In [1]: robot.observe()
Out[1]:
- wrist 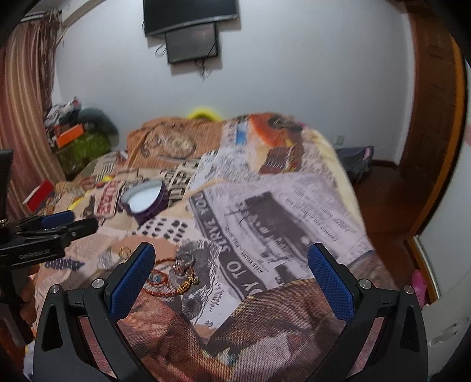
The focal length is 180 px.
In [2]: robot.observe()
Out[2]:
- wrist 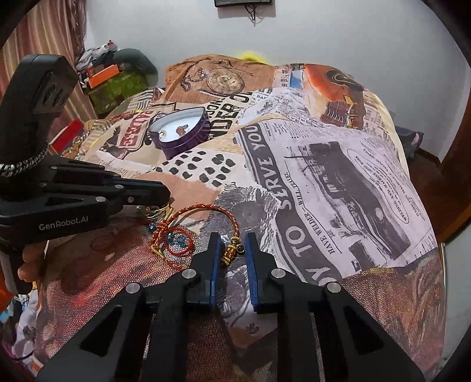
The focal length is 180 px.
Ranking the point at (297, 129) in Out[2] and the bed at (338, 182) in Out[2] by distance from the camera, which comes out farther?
the point at (297, 129) in Out[2]
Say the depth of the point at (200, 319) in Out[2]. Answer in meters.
about 0.074 m
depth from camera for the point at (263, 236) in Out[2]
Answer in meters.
about 0.124 m
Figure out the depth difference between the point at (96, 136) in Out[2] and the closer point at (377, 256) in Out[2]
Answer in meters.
about 0.599 m
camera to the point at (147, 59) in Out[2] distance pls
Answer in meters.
about 1.156 m
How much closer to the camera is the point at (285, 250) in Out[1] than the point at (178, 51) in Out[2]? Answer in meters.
0.926 m
